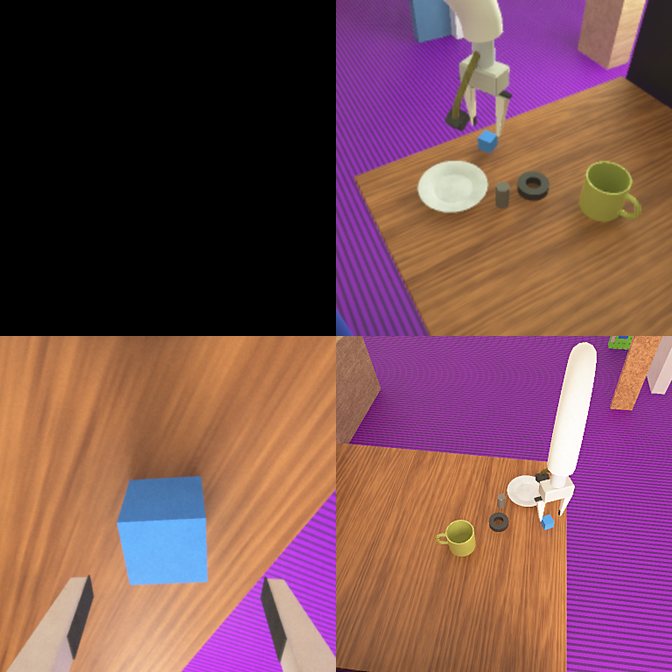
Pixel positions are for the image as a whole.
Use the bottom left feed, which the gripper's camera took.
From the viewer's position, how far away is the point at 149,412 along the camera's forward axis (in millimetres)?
126

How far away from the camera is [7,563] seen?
175 millimetres

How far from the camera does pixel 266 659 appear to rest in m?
1.51

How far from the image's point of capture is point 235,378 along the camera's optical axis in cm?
11.7

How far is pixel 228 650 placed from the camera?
4.870 ft

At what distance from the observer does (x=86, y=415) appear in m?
0.13

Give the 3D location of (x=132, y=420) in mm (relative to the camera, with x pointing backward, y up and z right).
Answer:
(-128, 34, -14)

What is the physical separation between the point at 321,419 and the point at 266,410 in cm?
2.3

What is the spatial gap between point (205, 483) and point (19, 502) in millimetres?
89

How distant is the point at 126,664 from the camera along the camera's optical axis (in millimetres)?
224

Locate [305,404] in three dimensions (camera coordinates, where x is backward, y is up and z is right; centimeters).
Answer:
(-12.2, 3.9, 5.4)

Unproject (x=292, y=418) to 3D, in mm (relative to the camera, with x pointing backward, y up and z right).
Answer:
(-125, 35, 51)

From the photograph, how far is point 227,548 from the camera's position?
0.16 meters

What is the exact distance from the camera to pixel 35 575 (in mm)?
179

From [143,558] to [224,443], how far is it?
5.8 centimetres

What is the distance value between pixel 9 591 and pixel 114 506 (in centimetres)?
9.0
